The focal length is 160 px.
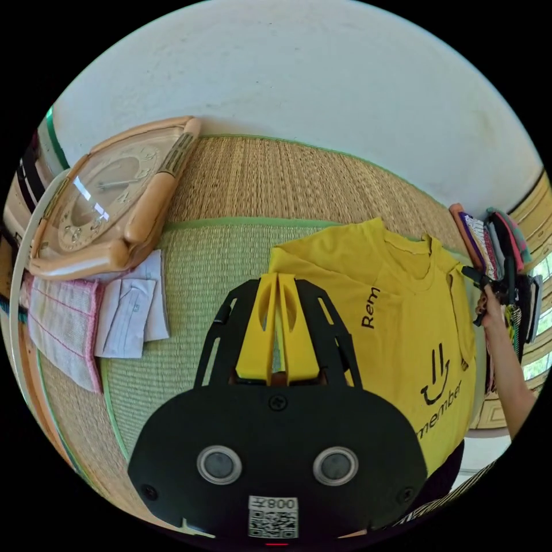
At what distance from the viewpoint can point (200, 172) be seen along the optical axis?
1.127 feet

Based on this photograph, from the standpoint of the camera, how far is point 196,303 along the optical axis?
0.842 ft

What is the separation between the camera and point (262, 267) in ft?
0.972

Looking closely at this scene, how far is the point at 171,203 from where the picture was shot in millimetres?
303

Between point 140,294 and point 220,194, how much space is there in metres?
0.274

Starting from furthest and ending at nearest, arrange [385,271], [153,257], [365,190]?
[365,190] > [385,271] > [153,257]

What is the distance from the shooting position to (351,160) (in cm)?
49.5

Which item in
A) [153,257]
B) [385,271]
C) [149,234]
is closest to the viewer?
[149,234]

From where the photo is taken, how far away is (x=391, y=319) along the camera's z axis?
311 millimetres

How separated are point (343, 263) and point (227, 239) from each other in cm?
24.0

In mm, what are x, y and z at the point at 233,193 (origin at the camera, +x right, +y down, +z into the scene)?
(-103, -204, 338)

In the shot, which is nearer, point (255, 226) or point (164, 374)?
point (164, 374)

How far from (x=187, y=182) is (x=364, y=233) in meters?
0.466

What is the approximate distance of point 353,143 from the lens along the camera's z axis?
1.589ft

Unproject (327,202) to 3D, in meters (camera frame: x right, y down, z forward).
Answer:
(0.132, -0.207, 0.384)

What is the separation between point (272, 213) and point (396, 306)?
36.1 centimetres

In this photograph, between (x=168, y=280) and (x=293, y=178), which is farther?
(x=293, y=178)

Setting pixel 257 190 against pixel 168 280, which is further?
pixel 257 190

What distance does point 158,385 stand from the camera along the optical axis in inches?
7.80

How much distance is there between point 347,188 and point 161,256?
525mm

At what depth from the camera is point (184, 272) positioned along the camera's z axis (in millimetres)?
266

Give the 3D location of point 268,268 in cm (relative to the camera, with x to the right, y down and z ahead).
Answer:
(-1.5, -2.2, 28.1)

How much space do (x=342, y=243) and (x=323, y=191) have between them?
174 millimetres
